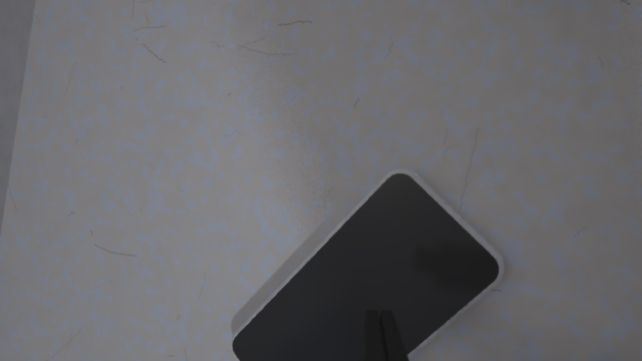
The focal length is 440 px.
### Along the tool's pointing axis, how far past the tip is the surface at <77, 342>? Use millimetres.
roughly 110 millimeters

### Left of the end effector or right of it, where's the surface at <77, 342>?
left

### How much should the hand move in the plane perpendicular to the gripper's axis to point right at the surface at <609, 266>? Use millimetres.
right 99 millimeters / up 7 millimeters

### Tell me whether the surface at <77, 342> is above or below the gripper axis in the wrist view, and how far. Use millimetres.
down 101 millimeters

